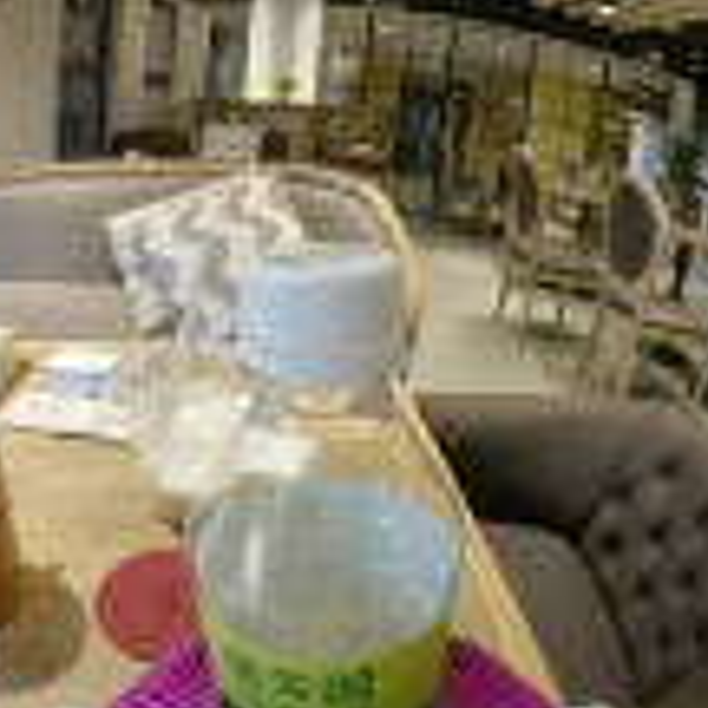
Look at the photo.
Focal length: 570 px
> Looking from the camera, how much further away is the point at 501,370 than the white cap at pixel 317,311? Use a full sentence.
The depth gap between the white cap at pixel 317,311 and the farther point at 501,370 is 2.44 metres.
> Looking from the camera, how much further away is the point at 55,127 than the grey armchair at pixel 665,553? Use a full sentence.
The depth gap between the grey armchair at pixel 665,553 and the farther point at 55,127 is 2.51 metres.
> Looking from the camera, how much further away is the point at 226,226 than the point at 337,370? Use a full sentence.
The depth gap between the point at 337,370 and the farther point at 226,226 is 1.19 metres.
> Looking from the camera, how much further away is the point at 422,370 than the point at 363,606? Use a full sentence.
The depth gap between the point at 363,606 and the farther point at 422,370 is 2.35 metres.
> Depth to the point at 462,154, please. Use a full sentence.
Along the camera's viewing axis, the point at 462,154 is 6.11 metres out.
